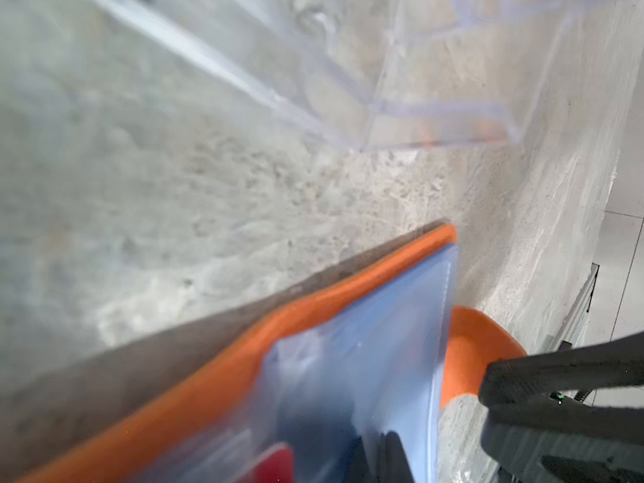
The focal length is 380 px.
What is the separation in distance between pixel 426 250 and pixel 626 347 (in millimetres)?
64

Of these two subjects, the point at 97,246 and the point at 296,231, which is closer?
the point at 97,246

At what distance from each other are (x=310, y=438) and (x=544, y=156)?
170mm

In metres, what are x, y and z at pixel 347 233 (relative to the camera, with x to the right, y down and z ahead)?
(0.006, -0.002, 0.080)

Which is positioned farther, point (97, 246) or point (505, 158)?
point (505, 158)

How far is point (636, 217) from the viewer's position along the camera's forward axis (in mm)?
501

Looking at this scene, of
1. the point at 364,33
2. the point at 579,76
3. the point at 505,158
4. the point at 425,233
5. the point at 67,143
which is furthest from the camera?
the point at 579,76

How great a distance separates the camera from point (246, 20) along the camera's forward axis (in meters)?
0.05

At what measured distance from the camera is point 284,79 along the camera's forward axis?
6.0cm

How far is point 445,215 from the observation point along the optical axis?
0.11 metres

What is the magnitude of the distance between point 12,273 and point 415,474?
0.427 ft

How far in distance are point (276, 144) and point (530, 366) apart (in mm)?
98

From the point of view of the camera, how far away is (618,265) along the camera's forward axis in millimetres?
533

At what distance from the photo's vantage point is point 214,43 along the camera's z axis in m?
0.05

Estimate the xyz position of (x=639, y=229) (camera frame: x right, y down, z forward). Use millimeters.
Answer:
(471, -15, 502)

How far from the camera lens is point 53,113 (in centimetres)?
4.3

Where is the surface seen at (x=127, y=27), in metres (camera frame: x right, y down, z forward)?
(-0.021, -0.022, 0.045)

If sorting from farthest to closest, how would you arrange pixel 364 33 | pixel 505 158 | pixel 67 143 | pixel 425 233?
1. pixel 505 158
2. pixel 425 233
3. pixel 364 33
4. pixel 67 143

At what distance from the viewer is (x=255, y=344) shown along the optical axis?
67 mm

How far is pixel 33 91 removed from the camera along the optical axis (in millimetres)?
41

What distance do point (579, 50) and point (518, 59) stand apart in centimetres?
9.7

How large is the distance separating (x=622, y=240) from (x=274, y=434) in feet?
2.12

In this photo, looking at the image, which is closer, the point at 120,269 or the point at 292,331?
the point at 120,269
